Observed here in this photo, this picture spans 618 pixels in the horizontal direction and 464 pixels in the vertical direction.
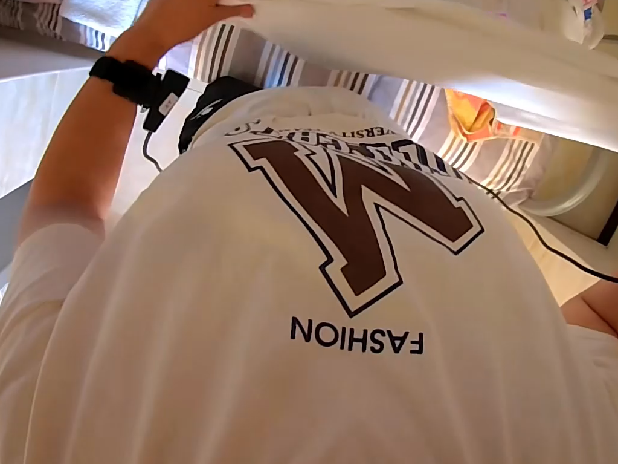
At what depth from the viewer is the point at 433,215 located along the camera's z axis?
220 mm

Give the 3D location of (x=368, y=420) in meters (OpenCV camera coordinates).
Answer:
(0.024, 0.083, 0.146)

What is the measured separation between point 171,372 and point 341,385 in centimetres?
7.4

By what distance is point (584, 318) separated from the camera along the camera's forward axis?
0.951 feet

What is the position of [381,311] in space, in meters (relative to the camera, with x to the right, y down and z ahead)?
(0.036, 0.040, 0.180)

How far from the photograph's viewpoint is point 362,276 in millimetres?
183

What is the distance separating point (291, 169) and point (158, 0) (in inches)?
9.85

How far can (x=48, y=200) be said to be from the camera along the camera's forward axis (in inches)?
10.63

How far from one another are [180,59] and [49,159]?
576 mm

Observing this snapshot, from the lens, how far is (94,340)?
15.0cm

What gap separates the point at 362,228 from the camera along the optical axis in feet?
0.652

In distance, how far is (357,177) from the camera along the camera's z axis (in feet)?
0.733

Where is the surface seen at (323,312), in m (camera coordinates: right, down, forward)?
(0.007, 0.039, 0.176)

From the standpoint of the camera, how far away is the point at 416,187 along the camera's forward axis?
0.752 ft

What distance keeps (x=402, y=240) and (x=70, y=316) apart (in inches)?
7.24

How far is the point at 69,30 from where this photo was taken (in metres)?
0.652
